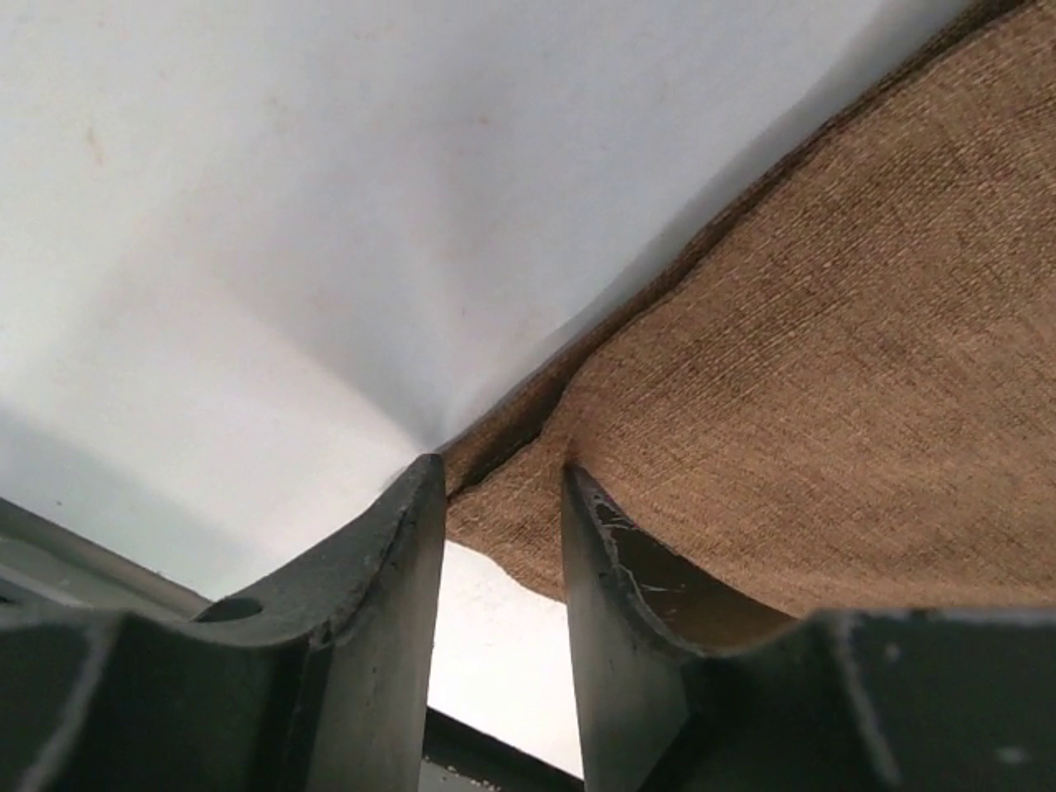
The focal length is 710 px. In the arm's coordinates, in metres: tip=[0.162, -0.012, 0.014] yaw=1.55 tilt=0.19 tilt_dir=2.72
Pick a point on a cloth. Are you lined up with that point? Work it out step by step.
Cloth: at (883, 405)
Spot straight below the gripper: (496, 466)
Error right in the picture ≈ 0.082 m
Error up in the picture ≈ 0.013 m
Picture right, in the arm's axes = (cos(yaw), sin(yaw)) = (cos(1.55), sin(1.55)) = (0.021, 1.000)
Picture up, in the arm's axes = (-sin(yaw), cos(yaw)) = (-1.000, 0.021)
Move = error right × picture right + error up × picture up = 0.082 × (0.021, 1.000) + 0.013 × (-1.000, 0.021) = (-0.011, 0.082) m
Target = tip + move = (0.162, -0.012) + (-0.011, 0.082) = (0.151, 0.070) m
Length of the move = √((-0.011)² + 0.082²) = 0.083 m
Lined up (within 0.02 m)? 0.083 ≥ 0.02, so no
